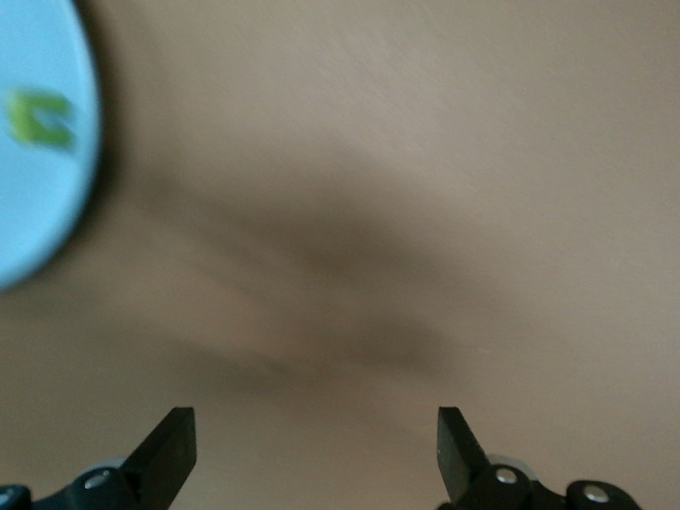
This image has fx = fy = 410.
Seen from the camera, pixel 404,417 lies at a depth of 238 millimeters.
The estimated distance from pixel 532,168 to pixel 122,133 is 200 millimeters.
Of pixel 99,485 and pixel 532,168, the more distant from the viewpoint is pixel 532,168.
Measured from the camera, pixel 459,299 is 218 millimeters away.
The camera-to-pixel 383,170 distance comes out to 201 millimeters.
